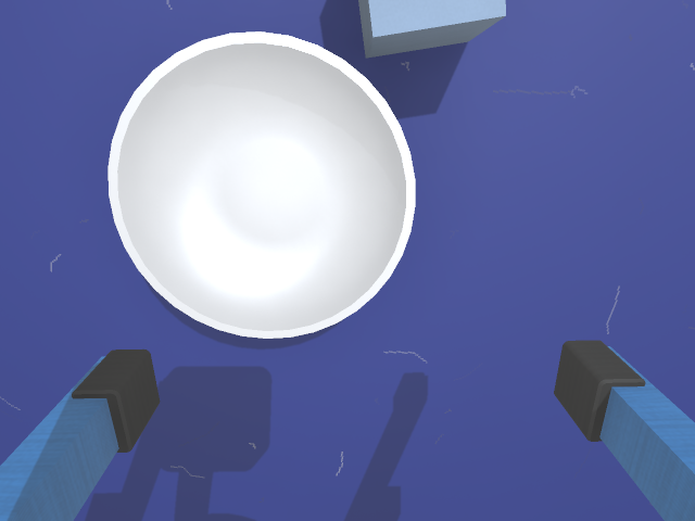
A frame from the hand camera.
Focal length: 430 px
depth of the bowl at pixel (262, 185)
6.4 inches.

What's the straight distance from the surface at (50, 332) over to the surface at (529, 516)?
9.4 inches.

Which has the lower depth value, the surface at (363, 507) or the surface at (563, 98)?
The surface at (563, 98).

Depth estimate for the surface at (171, 234), please.
6.2 inches.

The surface at (529, 516) is further than the surface at (50, 332) by how much?
1.3 inches.

